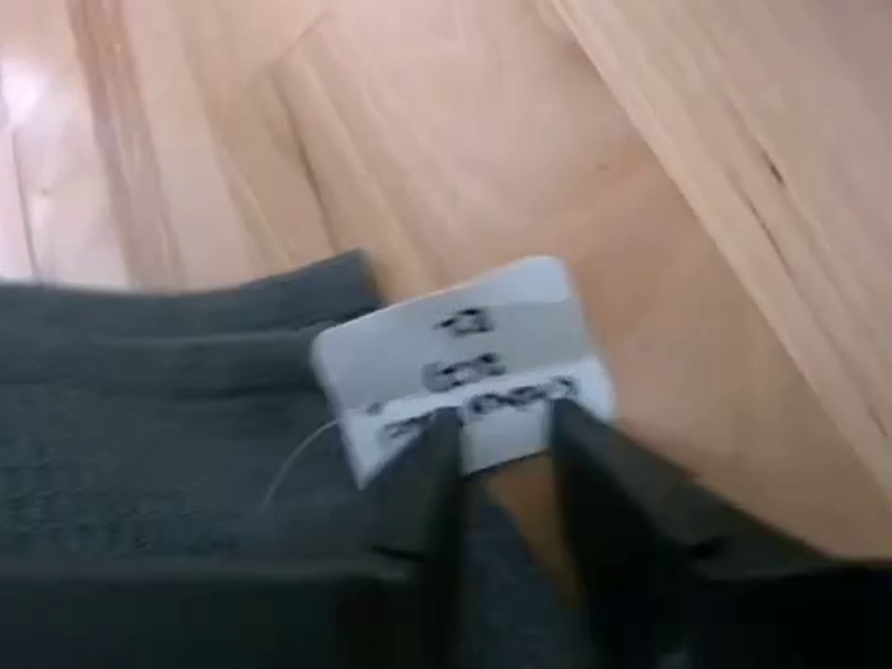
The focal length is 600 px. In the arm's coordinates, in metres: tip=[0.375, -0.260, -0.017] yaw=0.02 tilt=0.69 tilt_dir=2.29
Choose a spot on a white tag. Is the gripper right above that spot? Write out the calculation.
White tag: at (467, 363)
Going straight down, the gripper lands at: (508, 444)
Error right in the image ≈ -0.003 m
Error up in the image ≈ 0.013 m
Image right, in the arm's axes = (cos(yaw), sin(yaw)) = (cos(0.02), sin(0.02)) = (1.000, 0.020)
Image up, in the arm's axes = (-sin(yaw), cos(yaw)) = (-0.020, 1.000)
Move = error right * image right + error up * image up = -0.003 * (1.000, 0.020) + 0.013 * (-0.020, 1.000) = (-0.003, 0.013) m
Target = tip + move = (0.375, -0.260) + (-0.003, 0.013) = (0.372, -0.247) m
Length of the move = sqrt((-0.003)^2 + 0.013^2) = 0.013 m
Lined up (within 0.02 m)? 0.013 < 0.02, so yes
